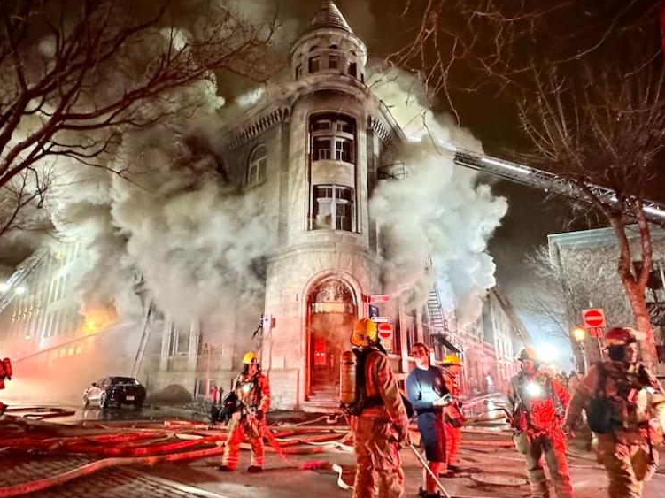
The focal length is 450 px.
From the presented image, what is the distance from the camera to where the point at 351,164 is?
22.8m

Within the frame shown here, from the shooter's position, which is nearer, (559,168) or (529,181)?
(559,168)

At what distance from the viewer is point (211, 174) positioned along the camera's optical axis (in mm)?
25540

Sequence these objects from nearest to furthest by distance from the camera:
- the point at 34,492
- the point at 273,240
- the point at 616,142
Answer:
the point at 34,492 → the point at 616,142 → the point at 273,240

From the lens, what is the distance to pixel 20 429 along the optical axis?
406 inches

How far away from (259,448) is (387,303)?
14737mm

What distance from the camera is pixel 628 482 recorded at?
14.5 feet

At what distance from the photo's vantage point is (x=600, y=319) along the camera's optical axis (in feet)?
43.6

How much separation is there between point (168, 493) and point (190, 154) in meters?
23.2

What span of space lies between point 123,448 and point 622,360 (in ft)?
25.6

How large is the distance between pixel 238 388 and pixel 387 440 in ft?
12.3

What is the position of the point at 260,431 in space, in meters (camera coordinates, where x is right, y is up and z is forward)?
(-1.22, -3.04, 7.38)

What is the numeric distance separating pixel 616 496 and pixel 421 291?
61.8 ft

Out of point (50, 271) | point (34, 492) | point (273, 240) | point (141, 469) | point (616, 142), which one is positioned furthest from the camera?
point (50, 271)

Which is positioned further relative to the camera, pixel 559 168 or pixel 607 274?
pixel 607 274

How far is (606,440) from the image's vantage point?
464 cm

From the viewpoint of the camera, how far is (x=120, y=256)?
28164 mm

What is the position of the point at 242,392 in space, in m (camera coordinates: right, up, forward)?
(-1.53, -2.40, 7.38)

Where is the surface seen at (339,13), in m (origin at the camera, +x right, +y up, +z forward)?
(0.33, 13.67, 25.98)

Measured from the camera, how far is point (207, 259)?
2278 cm

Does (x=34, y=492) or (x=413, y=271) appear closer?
(x=34, y=492)

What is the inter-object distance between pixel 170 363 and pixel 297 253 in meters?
10.2

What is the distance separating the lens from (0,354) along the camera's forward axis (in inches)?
1809
